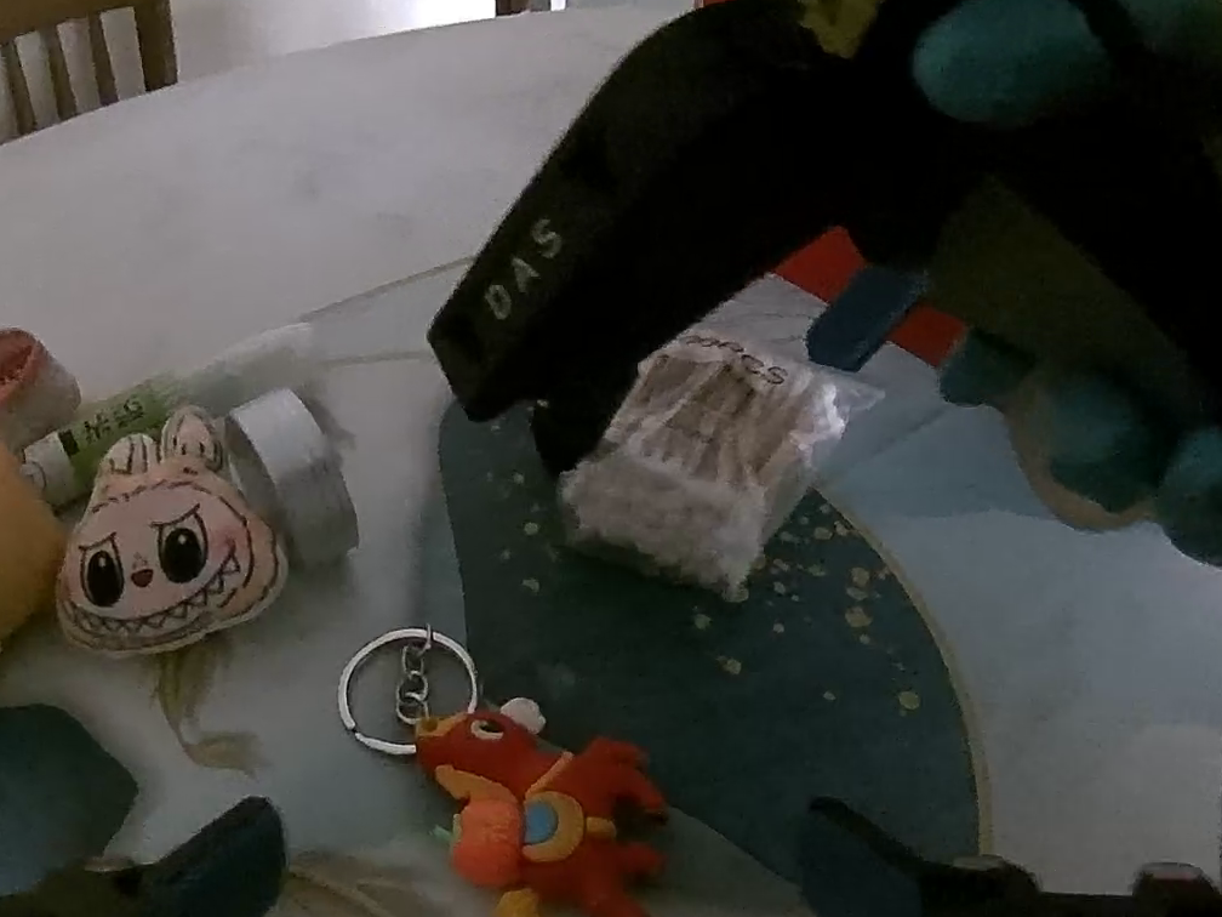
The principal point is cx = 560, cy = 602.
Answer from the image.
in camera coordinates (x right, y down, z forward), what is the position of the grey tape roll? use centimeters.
-5.4, -2.6, 17.9
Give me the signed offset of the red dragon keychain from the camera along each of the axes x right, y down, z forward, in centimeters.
-0.1, 4.4, 15.5
